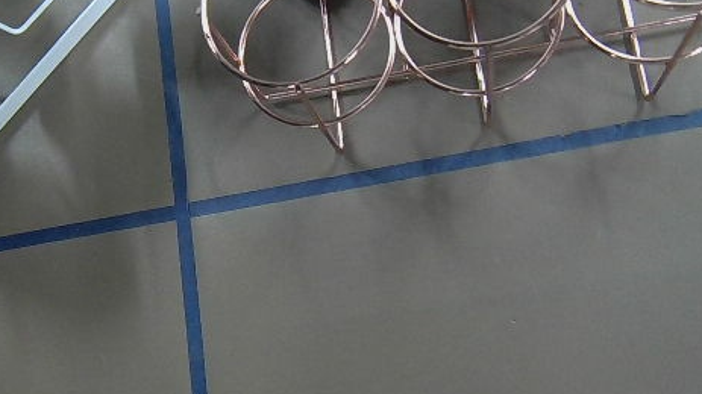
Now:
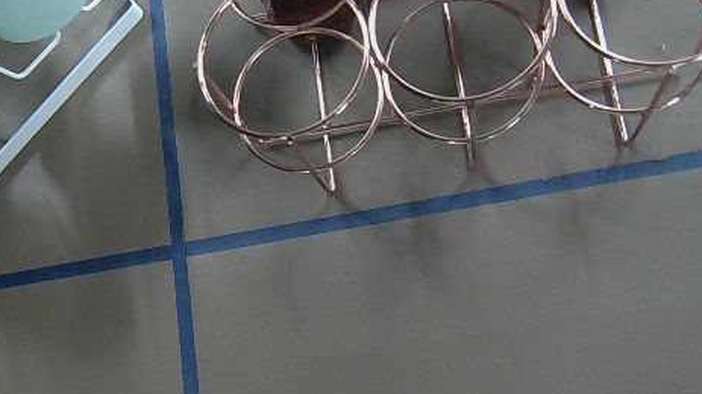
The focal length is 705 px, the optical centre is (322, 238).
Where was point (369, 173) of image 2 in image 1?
[378, 130]
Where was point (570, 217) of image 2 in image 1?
[588, 174]
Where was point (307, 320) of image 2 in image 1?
[314, 282]
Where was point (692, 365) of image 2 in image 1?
out of view
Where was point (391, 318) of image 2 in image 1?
[402, 280]
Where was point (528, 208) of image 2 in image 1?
[544, 165]
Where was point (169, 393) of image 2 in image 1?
[173, 356]
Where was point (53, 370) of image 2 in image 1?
[55, 334]
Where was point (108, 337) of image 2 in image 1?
[110, 299]
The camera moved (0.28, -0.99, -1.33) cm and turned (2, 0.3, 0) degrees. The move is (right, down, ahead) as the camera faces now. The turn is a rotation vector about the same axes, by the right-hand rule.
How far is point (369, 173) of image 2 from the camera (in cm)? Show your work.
Match in image 1: (378, 130)
Lens distortion: small
Without the rotation = (378, 130) rotated by (-2, -0.3, 0) degrees = (374, 155)
Disparity in y = 155 − 173 = -18 px
Pixels from centre = 155 − 238 = -83 px
Depth = (focal length × move down − pixels from centre × move ahead) ÷ disparity = (705 × (-0.99) − (-83) × (-1.33)) ÷ (-18) = (-697.95 − 110.39) ÷ (-18) = -808.34 ÷ (-18) = 44.9 cm
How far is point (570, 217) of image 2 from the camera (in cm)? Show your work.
Match in image 1: (588, 174)
Lens distortion: small
Without the rotation = (588, 174) rotated by (-2, -0.3, 0) degrees = (583, 199)
Disparity in y = 199 − 217 = -18 px
Pixels from centre = 199 − 238 = -39 px
Depth = (focal length × move down − pixels from centre × move ahead) ÷ disparity = (705 × (-0.99) − (-39) × (-1.33)) ÷ (-18) = (-697.95 − 51.87) ÷ (-18) = -749.82 ÷ (-18) = 41.7 cm
